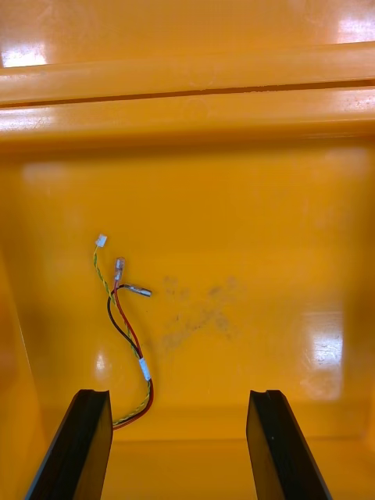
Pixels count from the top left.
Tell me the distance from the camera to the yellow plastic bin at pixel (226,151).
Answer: Its depth is about 210 mm.
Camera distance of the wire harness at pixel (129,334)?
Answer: It's about 254 mm away.
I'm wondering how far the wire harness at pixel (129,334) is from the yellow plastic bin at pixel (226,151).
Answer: Approximately 162 mm.
